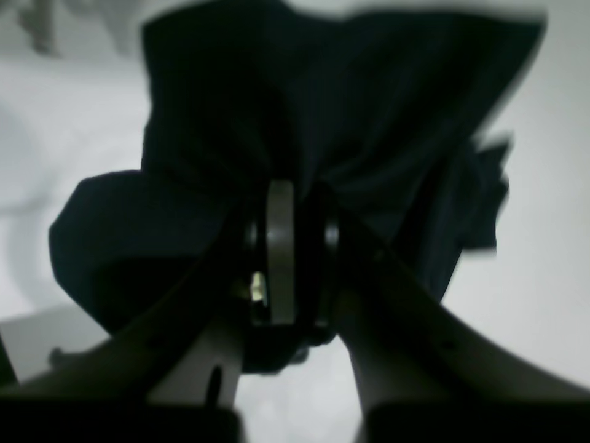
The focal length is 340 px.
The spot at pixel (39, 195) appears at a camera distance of 24.8 centimetres.
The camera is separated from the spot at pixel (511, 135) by 36.4 centimetres.
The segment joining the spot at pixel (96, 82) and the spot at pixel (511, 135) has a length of 40.4 centimetres.
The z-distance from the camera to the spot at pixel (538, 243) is 35.8 centimetres.
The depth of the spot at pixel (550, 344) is 35.2 centimetres.
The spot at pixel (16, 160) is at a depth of 24.7 centimetres.
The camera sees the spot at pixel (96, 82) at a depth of 26.8 centimetres.
